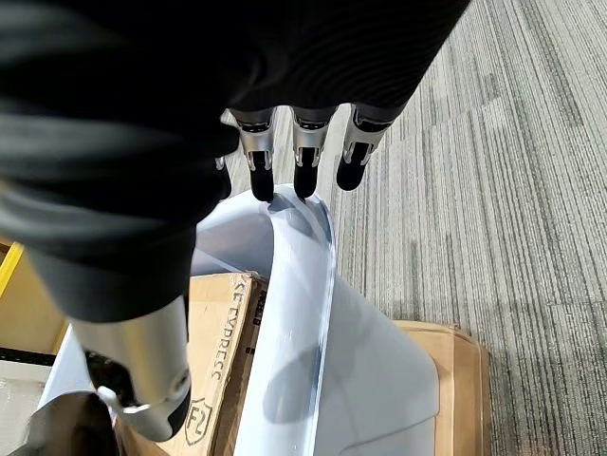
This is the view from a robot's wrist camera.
Question: Which one is more in the foreground, the spot at (x=380, y=392) or the spot at (x=180, y=389)? Answer in a sentence.
Answer: That would be the spot at (x=180, y=389).

Question: Give the 3D distance separating the spot at (x=586, y=98) and the spot at (x=420, y=297). Use centimetres. Tell me briefly.
Answer: About 44.1 centimetres, straight-line.

Question: depth of the spot at (x=586, y=98)
Use centimetres. Answer in a sentence.
Answer: It's about 50.1 centimetres away.

